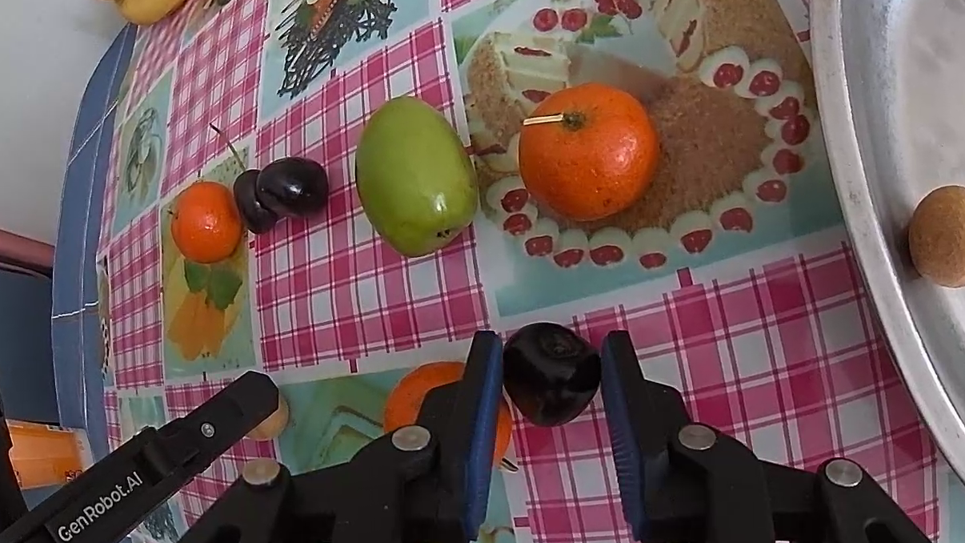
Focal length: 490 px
Input: To approach the dark plum from the side facing the small orange located at (206, 223), do I come in from the left or right, in the camera view?
Output: left
Input: If a horizontal line swept up the image from its bottom edge, which would it touch first, the larger orange located at (589, 150) or the round tan fruit located at (950, 236)?
Output: the round tan fruit
Input: Cropping in from just one edge, from which edge, top or bottom, would the dark plum survive longer than the round tan fruit located at (950, 236)?
Output: top
Input: Suppose the dark plum was accidentally set down in the round tan fruit located at (950, 236)'s spot. To return it, should it go right or left in this view?
Output: left
Input: Does the round tan fruit located at (950, 236) come after or before the image centre in a right-to-left scan?
Output: before
Input: Is the claim 'the small orange located at (206, 223) is not on the right side of the photo' correct?
Output: yes
